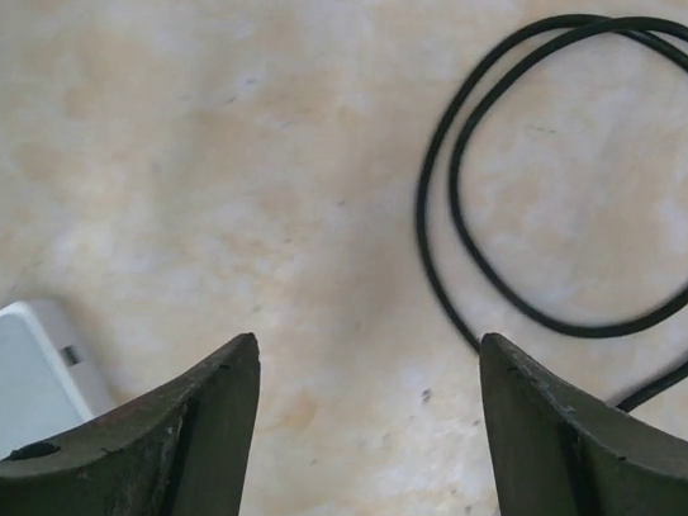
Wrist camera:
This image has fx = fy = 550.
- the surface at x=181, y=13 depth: 10 inches
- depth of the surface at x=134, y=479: 3 inches
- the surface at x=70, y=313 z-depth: 10 inches
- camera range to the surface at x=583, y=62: 9 inches
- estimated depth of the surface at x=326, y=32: 9 inches
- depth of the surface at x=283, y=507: 10 inches
